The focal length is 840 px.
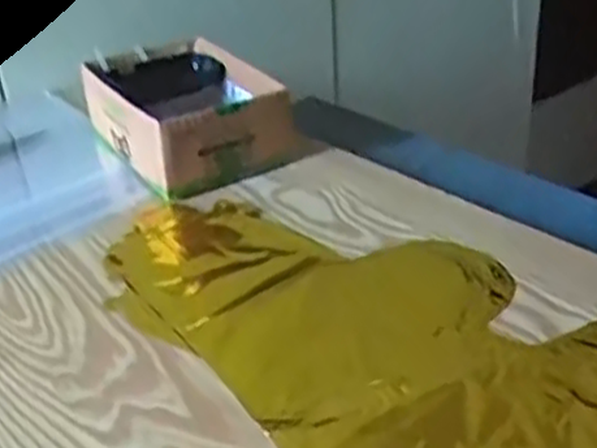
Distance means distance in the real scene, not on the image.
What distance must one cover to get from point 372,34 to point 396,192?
0.56 m

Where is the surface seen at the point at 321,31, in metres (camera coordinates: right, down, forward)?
(0.035, -0.285, 1.244)

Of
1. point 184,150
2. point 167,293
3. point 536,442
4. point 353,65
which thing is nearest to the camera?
point 536,442

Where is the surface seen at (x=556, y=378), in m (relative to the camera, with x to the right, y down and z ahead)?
(0.148, 0.088, 0.478)

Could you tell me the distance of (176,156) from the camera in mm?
699

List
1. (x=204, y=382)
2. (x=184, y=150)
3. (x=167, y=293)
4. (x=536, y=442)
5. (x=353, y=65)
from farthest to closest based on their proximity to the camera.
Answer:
1. (x=353, y=65)
2. (x=184, y=150)
3. (x=167, y=293)
4. (x=204, y=382)
5. (x=536, y=442)

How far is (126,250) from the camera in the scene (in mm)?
638

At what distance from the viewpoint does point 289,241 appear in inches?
24.98

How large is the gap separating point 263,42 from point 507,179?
666 mm

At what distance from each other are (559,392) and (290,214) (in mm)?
282

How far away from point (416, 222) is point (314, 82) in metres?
0.70

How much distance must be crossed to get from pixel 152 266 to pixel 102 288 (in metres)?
0.04

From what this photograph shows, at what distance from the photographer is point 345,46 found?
4.043 ft

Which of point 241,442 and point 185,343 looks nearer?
point 241,442

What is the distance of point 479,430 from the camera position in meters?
0.44

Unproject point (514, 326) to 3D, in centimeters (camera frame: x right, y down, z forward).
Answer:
(13.6, 6.5, 52.7)

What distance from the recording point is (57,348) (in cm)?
54.4

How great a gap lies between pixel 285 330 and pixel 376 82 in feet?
2.57

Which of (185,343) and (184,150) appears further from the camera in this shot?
(184,150)

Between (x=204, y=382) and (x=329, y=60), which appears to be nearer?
(x=204, y=382)

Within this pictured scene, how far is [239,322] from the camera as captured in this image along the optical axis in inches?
21.62

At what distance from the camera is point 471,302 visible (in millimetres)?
535

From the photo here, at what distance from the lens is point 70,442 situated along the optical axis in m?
0.47
